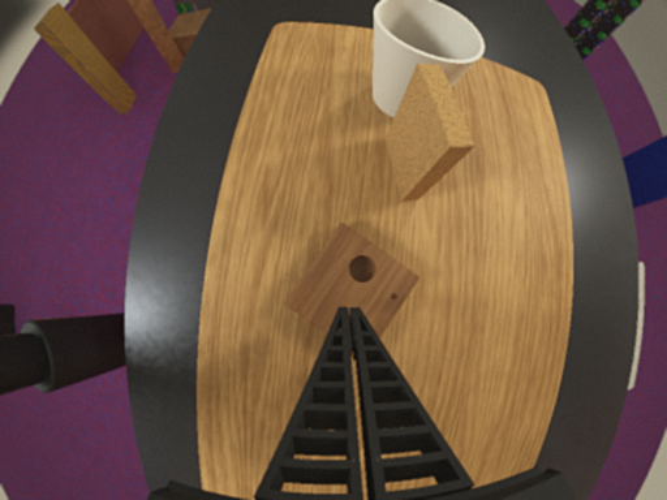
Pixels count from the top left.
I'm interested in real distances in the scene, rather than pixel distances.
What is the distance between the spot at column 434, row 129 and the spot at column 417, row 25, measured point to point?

Around 0.135 m

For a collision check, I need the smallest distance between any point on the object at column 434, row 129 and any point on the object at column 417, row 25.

Around 0.008 m

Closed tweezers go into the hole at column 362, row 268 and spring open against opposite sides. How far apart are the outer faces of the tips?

Around 0.020 m

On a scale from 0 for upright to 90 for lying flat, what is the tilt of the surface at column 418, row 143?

Around 0 deg

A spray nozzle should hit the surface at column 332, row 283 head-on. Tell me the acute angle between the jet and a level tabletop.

Around 90 deg

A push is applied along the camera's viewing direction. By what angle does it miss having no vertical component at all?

Around 82 deg

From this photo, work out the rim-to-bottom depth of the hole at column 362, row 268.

Around 0.012 m

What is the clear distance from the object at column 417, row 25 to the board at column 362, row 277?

Around 0.115 m

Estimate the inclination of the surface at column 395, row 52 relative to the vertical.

Around 8 deg

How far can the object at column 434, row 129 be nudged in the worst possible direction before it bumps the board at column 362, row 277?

Around 0.047 m

